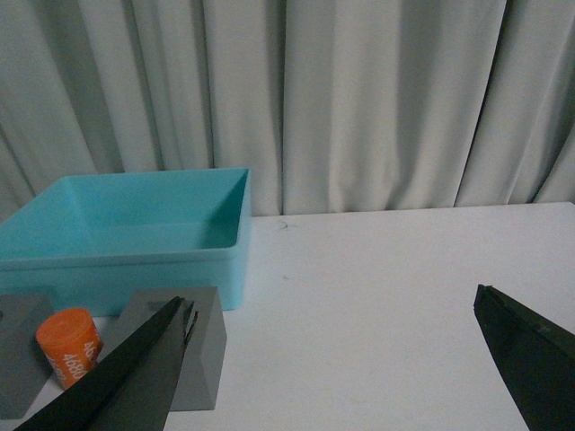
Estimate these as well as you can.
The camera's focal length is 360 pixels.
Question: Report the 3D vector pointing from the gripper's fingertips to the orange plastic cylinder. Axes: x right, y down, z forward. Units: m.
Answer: (-0.208, 0.086, 0.223)

